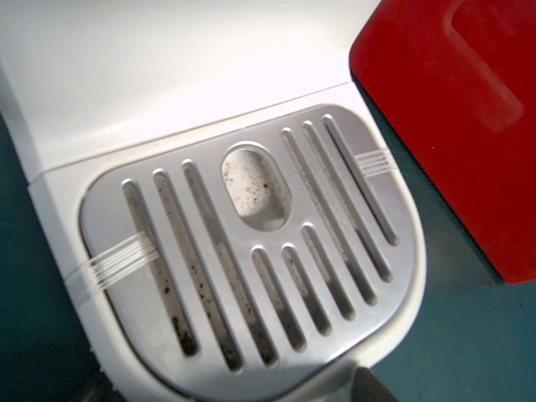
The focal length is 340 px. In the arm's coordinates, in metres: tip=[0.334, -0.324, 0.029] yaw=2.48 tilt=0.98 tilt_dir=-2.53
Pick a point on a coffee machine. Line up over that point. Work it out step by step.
Coffee machine: at (174, 14)
Where the gripper would land: (235, 355)
Error right in the picture: about -0.033 m
Error up in the picture: about 0.068 m
Picture right, in the arm's axes = (cos(yaw), sin(yaw)) = (cos(2.48), sin(2.48)) = (-0.789, 0.614)
Picture up, in the arm's axes = (-sin(yaw), cos(yaw)) = (-0.614, -0.789)
Move = error right * picture right + error up * picture up = -0.033 * (-0.789, 0.614) + 0.068 * (-0.614, -0.789) = (-0.016, -0.074) m
Goal = tip + move = (0.334, -0.324) + (-0.016, -0.074) = (0.318, -0.398) m
Length of the move = sqrt((-0.016)^2 + (-0.074)^2) = 0.076 m
Lined up to begin with (within 0.02 m)? 0.076 >= 0.02, so no
